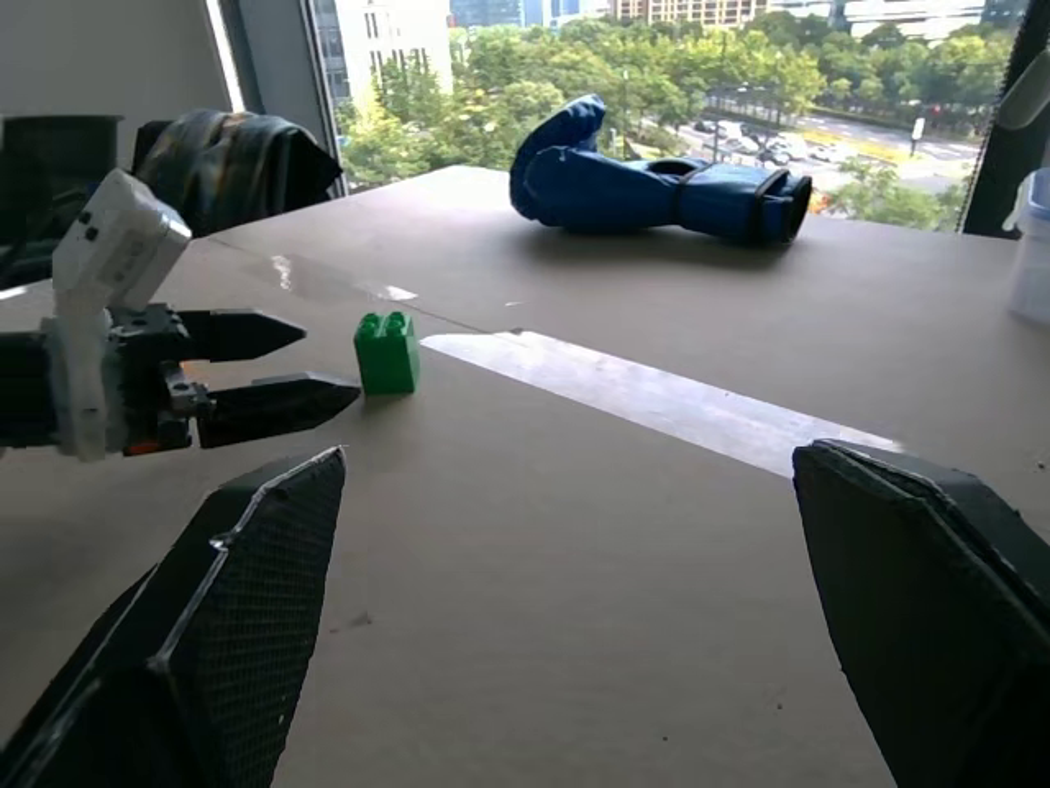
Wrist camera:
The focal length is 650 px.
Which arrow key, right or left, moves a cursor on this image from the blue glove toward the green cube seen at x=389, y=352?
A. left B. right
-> A. left
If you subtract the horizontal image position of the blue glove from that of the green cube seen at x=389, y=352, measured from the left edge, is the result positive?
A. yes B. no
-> B. no
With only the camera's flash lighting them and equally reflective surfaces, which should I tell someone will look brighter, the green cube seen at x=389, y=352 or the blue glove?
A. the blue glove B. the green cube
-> B. the green cube
